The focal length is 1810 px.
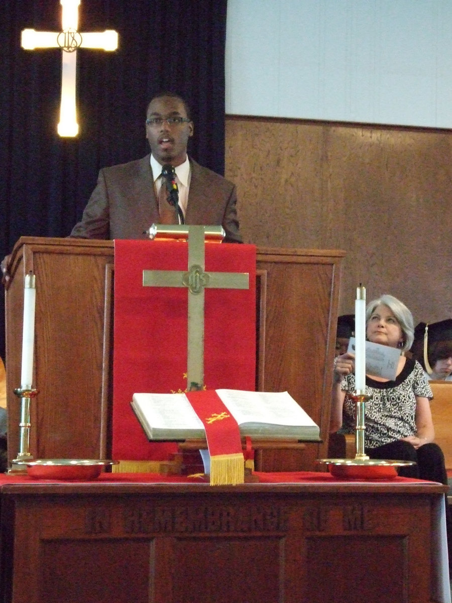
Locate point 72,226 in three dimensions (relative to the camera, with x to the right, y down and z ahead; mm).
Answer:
(-1019, -495, 12055)

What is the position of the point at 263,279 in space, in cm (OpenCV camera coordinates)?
(11, -7, 549)

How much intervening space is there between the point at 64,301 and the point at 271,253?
689 mm

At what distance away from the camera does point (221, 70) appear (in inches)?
492

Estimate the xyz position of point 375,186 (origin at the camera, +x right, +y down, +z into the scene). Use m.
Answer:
(1.09, -0.84, 13.22)

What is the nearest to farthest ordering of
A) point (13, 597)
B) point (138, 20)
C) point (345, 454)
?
point (13, 597)
point (345, 454)
point (138, 20)

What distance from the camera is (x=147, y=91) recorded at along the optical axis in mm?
12391

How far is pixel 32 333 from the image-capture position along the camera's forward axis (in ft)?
15.6

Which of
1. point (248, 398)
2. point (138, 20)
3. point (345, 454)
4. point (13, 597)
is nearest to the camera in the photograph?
point (13, 597)

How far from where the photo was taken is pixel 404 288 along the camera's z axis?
1318cm

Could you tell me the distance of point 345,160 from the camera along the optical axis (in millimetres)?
13133

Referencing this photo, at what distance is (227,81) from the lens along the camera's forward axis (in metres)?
12.8

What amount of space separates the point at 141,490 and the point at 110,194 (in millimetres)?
3198

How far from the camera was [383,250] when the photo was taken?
43.2ft

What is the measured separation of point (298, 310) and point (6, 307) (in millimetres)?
990

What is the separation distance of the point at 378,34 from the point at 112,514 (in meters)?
9.24

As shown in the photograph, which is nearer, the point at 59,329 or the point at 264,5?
the point at 59,329

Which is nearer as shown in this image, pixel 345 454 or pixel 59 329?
pixel 59 329

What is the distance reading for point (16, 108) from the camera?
39.7 feet

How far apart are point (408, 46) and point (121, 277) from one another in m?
8.18

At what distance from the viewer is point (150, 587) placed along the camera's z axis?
421 centimetres

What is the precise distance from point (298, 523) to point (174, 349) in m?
1.02

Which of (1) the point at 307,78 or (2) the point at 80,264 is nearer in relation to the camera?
(2) the point at 80,264
